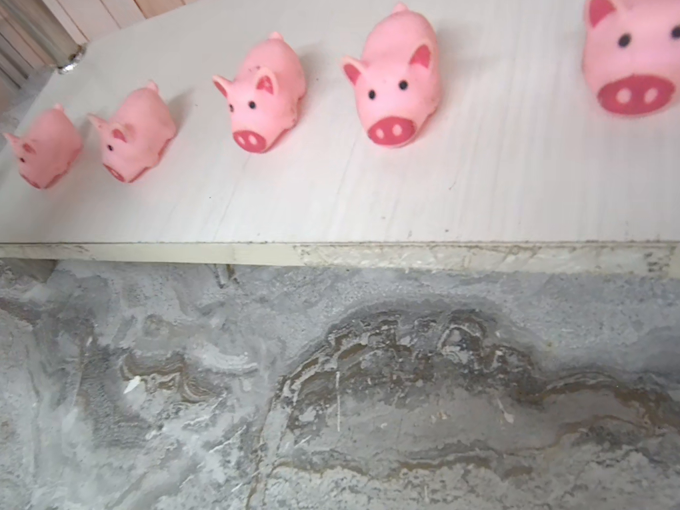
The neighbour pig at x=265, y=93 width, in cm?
roughly 4.1 cm

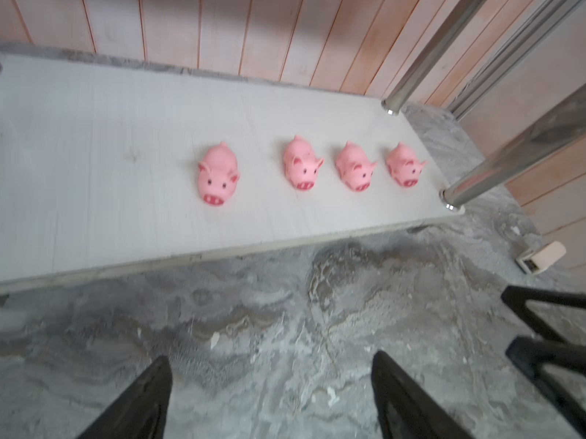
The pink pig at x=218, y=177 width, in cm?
roughly 3.0 cm

